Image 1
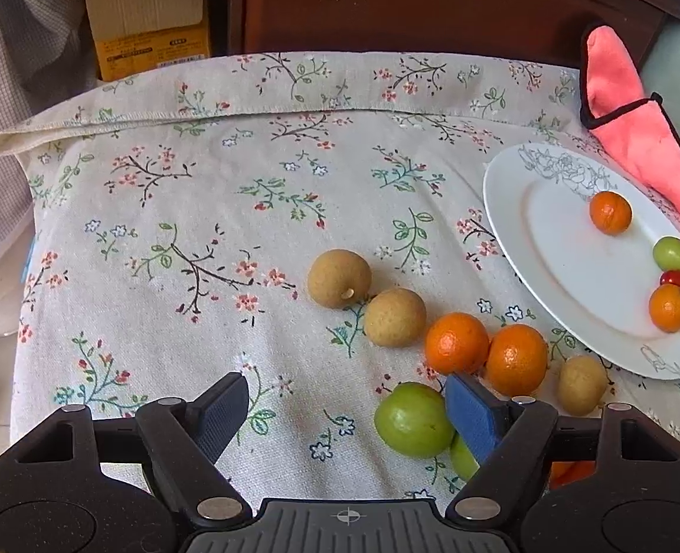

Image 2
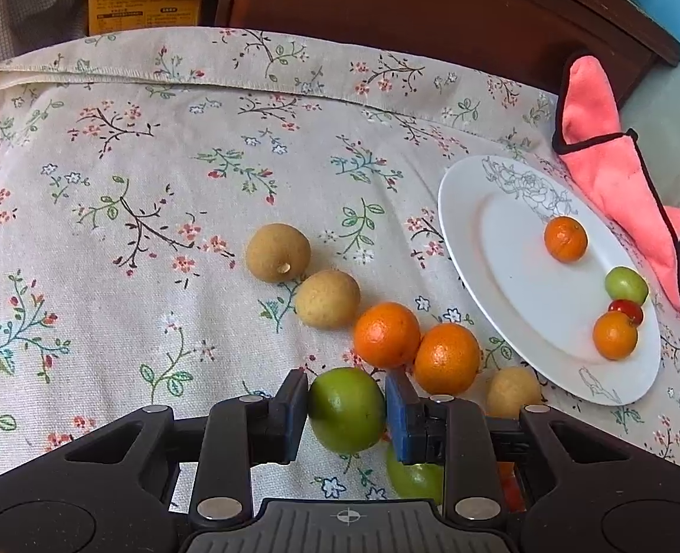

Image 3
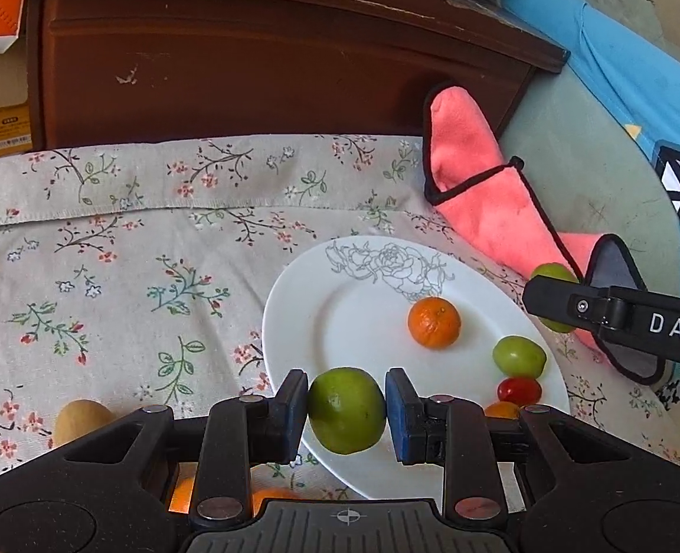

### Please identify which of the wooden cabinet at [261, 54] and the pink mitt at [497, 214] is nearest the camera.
the wooden cabinet

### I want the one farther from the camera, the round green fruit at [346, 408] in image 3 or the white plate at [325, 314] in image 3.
the white plate

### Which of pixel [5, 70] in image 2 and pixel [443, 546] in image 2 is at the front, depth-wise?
pixel [443, 546] in image 2

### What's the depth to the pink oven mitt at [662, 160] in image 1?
13.4 inches

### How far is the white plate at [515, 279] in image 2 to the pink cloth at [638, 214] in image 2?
8.4 inches

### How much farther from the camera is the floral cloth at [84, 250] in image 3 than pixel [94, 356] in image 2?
3.2 inches

